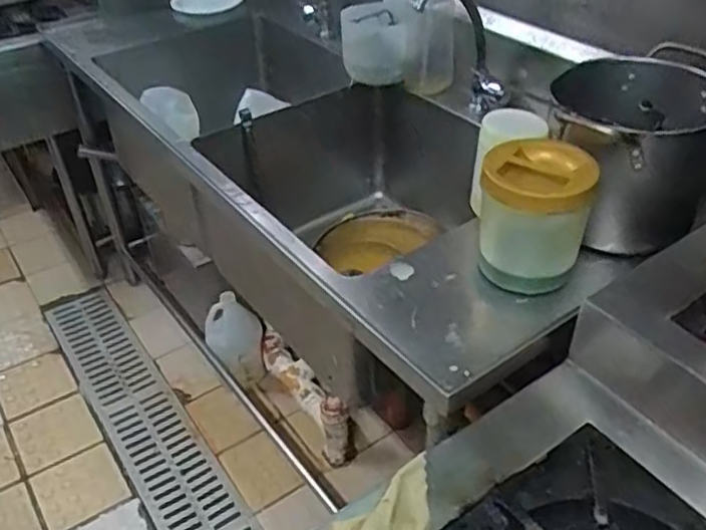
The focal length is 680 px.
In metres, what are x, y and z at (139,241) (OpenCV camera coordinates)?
(-0.701, -0.078, 2.223)

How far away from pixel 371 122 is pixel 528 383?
32.75 inches

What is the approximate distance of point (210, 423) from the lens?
1769mm

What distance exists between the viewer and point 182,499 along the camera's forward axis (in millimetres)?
1618

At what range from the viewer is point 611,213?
90.4 centimetres

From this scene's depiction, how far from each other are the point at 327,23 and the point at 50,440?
1242 mm

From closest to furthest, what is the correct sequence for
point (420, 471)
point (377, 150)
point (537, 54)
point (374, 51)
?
point (420, 471) < point (537, 54) < point (374, 51) < point (377, 150)

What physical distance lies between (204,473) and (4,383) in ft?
2.220

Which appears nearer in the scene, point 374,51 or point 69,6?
point 374,51

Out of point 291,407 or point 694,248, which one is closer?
point 694,248

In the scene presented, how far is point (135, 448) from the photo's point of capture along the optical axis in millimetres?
1724

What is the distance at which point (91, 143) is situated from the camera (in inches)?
73.07

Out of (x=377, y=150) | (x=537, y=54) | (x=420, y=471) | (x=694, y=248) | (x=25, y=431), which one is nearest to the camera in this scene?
(x=420, y=471)

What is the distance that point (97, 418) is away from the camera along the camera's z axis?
1.792m

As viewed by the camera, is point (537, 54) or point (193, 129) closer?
point (537, 54)

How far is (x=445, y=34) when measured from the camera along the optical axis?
1.242m

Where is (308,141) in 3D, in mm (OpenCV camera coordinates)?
(-95, -265, 1447)

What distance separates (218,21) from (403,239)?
96.7 centimetres

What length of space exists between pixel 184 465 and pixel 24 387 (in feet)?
1.805

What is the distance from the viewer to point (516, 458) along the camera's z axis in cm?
73.0

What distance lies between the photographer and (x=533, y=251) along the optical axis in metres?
0.826

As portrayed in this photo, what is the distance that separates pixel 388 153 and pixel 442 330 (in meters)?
0.820

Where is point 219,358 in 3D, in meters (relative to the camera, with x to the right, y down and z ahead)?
(-0.355, 0.249, 1.792)
